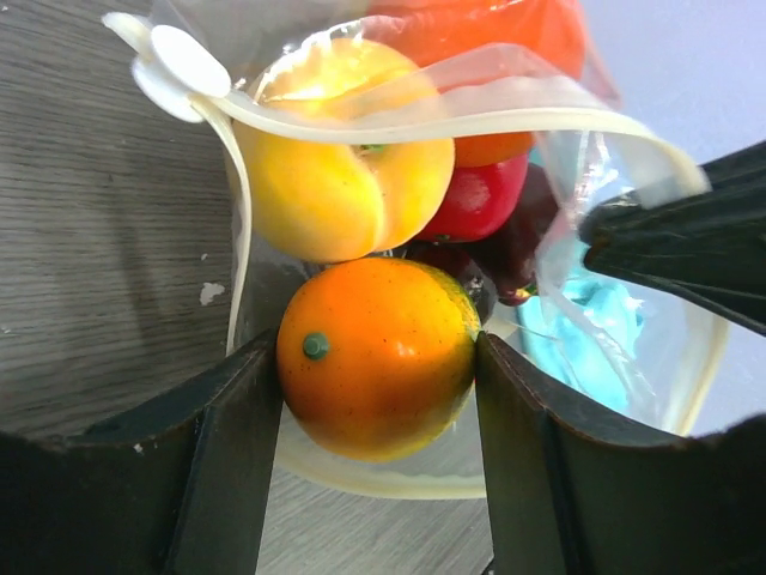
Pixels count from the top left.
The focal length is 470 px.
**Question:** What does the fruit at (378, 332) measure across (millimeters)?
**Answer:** 53

